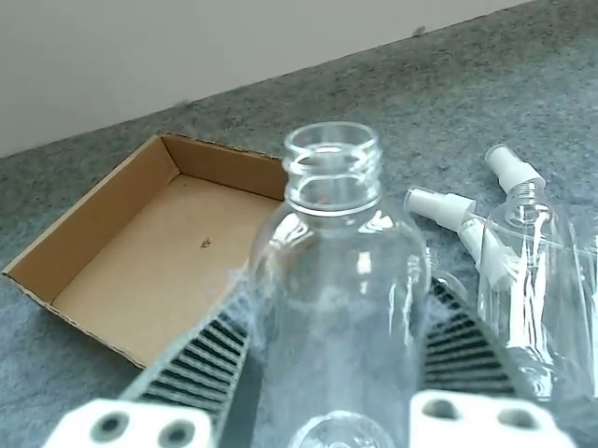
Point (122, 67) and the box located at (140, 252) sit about 0.210 m from each other.
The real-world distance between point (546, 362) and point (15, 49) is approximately 0.472 m.
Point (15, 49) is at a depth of 0.381 m.
